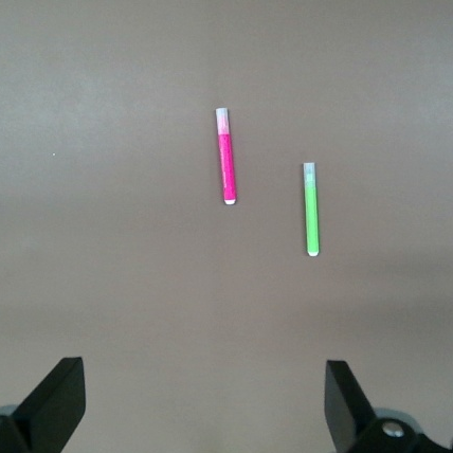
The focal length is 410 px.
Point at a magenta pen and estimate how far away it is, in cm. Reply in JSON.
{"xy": [220, 113], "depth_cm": 56.9}
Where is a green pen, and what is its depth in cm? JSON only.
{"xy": [310, 169], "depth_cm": 57.3}
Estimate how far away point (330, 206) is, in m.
0.584
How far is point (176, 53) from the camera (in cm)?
56.1
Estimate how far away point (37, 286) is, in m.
0.616
